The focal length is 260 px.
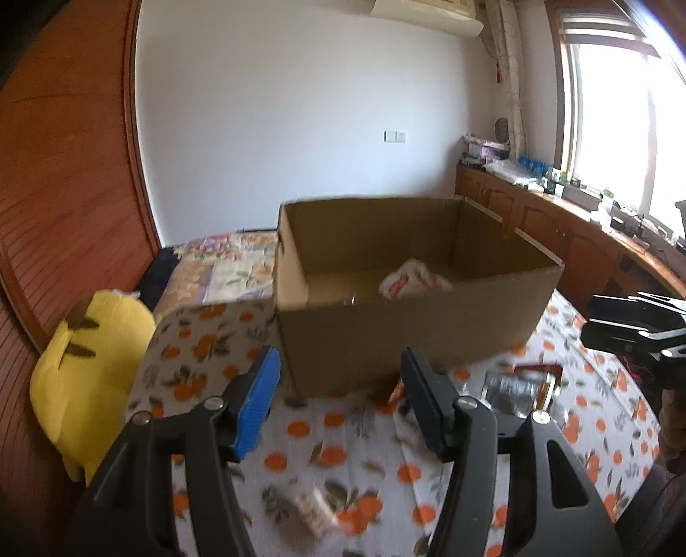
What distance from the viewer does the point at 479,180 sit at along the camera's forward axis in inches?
68.04

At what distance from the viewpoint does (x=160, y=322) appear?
331mm

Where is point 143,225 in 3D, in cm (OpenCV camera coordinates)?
(-78.6, -23.6, 81.6)

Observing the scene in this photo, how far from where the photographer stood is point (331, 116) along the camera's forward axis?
1.610 m

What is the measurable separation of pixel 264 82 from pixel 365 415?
77.91 inches

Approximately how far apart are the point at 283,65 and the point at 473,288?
1.958m

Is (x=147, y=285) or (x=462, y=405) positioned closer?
(x=462, y=405)

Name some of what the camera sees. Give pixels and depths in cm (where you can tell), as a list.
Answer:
- open cardboard box (412, 330): 20.7 cm
- yellow plush toy (86, 364)
- small tan packet (313, 510): 15.2 cm

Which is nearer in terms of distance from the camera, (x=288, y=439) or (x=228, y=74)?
(x=288, y=439)

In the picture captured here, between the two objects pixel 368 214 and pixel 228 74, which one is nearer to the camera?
pixel 368 214

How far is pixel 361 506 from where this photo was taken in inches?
6.08

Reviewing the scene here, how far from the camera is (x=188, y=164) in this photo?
1571 millimetres

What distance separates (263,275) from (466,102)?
2.127 metres

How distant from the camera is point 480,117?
5.666ft

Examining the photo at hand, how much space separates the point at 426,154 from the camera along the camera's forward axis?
1.876 m

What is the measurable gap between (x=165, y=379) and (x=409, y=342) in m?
0.279

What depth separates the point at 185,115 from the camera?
4.447 ft

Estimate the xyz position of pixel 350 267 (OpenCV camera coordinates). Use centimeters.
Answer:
(1.5, -2.8, 43.7)
